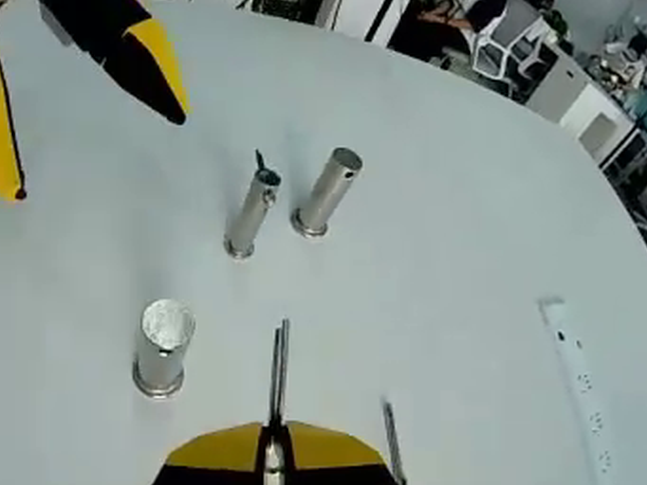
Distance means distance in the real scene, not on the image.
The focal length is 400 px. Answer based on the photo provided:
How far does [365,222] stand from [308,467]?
0.778 feet

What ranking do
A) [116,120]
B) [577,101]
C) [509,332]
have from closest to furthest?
[116,120] → [509,332] → [577,101]

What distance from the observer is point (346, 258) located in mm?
279

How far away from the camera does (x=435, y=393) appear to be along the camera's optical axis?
0.798ft

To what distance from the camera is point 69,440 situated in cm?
14.0

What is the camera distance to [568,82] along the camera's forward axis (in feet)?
8.60

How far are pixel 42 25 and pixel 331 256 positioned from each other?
394 millimetres

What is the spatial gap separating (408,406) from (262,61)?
364 millimetres

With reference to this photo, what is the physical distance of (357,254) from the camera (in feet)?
0.94

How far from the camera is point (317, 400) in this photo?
209 mm

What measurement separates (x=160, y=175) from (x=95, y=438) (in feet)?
0.58

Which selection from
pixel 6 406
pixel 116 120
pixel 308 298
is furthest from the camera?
pixel 116 120

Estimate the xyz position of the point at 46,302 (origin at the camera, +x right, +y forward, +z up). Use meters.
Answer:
(-0.143, 0.172, -0.032)

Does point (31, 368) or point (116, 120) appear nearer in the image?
point (31, 368)

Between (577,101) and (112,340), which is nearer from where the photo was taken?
(112,340)

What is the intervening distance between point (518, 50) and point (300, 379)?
3630 millimetres

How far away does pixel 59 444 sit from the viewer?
13.7 cm

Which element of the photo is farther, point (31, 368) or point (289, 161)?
point (289, 161)

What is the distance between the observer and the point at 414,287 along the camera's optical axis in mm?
291

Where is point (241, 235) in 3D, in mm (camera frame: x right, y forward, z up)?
(-47, 228, 4)

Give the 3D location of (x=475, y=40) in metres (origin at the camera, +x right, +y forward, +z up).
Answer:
(0.959, 2.076, 1.191)

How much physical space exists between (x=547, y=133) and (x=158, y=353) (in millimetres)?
844

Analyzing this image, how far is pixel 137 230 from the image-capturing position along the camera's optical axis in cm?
22.3
